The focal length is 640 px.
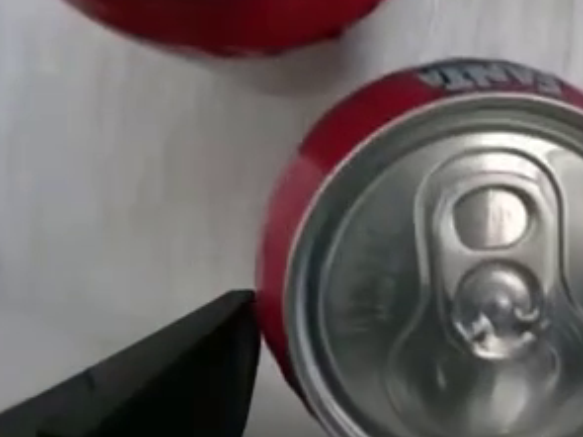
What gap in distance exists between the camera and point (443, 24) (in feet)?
0.608

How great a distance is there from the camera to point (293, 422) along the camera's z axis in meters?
0.203

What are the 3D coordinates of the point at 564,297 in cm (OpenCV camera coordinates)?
(3.5, 1.0, 7.8)

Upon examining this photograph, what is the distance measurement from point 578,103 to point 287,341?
0.047 m

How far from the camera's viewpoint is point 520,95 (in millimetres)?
75

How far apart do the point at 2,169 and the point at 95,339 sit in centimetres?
5.6

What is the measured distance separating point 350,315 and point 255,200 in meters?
0.116

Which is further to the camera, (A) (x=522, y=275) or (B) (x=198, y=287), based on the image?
(B) (x=198, y=287)

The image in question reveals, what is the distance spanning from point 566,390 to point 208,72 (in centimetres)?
14.3

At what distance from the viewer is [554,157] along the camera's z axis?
76 millimetres

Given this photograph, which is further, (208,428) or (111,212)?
(111,212)

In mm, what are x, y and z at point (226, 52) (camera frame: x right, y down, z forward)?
(-8, -22, 86)

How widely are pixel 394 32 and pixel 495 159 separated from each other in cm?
12.0

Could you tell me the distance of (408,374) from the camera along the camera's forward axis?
0.268 feet

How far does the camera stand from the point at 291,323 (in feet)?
0.272

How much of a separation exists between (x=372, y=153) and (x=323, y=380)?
0.030 metres

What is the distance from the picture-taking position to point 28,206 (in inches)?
7.94

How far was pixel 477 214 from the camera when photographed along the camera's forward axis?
7.9 centimetres

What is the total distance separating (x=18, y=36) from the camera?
19.6cm

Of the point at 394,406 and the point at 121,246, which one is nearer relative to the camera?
the point at 394,406

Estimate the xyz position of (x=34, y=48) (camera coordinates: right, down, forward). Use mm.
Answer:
(-71, -48, 196)
